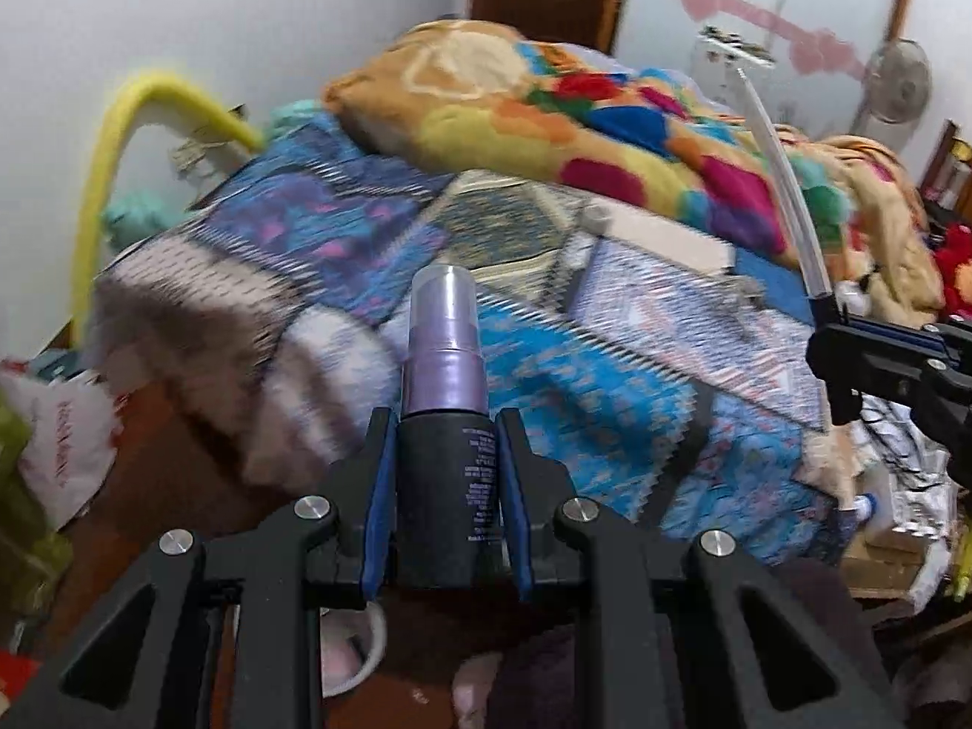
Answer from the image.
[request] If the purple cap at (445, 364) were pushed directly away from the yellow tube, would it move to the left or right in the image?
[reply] Right
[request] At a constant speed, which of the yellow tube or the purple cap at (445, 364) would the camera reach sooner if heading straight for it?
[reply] The purple cap
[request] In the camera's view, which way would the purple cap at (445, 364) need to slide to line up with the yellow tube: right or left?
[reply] Left
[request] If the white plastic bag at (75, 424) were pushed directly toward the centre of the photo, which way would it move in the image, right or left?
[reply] Right
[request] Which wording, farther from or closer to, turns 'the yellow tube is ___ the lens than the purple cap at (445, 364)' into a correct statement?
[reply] Farther from
